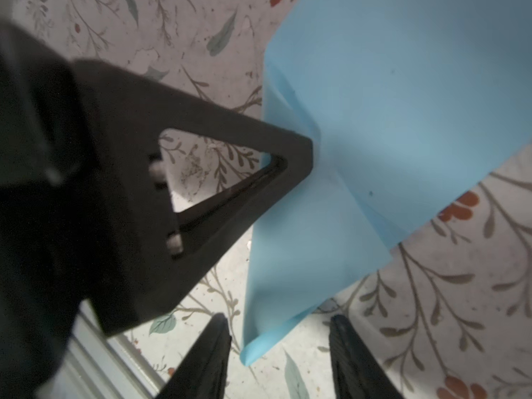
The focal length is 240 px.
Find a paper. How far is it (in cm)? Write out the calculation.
Pixel: (421, 78)
Opposite edges: (295, 6), (453, 199)
Span in the image = sqrt((453 - 295)^2 + (199 - 6)^2) = 249 px
Actual span: about 10.3 cm
Distance = focal length * actual span / span in the image = 240 * 10.3 / 249 = 9.9 cm
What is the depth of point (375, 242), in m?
0.102
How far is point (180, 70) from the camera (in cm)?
14.3
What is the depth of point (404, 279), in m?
0.099
